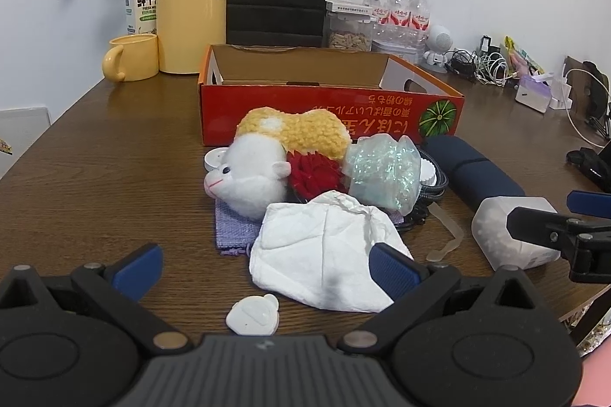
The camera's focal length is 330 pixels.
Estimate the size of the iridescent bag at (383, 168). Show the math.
Actual size ~ 5.1 cm
Edges: (370, 205), (395, 139)
Size in pixels = sqrt((395 - 370)**2 + (205 - 139)**2) = 71 px
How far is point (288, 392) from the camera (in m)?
0.046
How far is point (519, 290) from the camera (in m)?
0.068
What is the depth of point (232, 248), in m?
0.225
